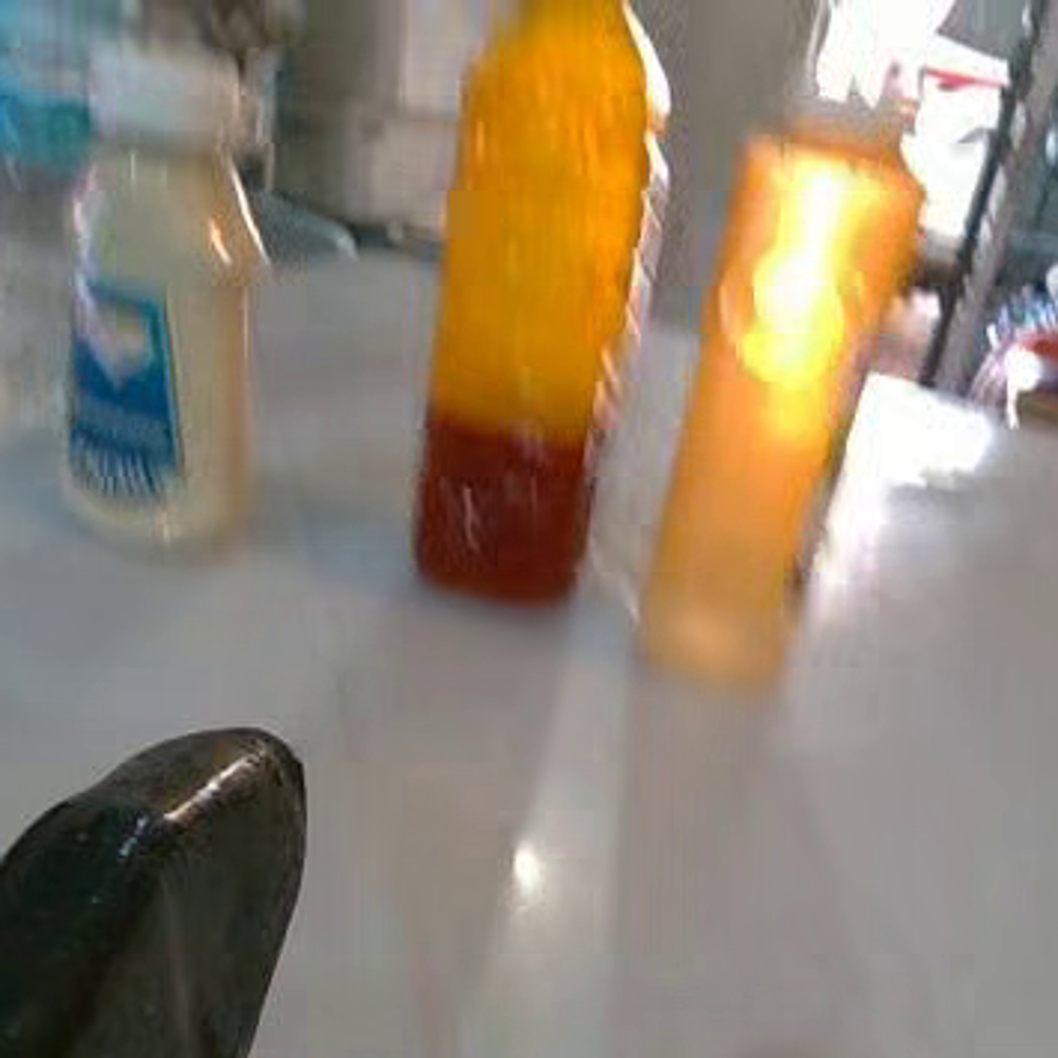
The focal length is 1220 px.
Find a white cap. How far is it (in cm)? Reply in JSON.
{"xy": [147, 90], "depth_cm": 30.5}
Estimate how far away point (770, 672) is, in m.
0.37
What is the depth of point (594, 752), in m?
0.33
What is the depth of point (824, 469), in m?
0.34
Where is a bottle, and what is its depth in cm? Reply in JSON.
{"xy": [555, 195], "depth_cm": 32.1}
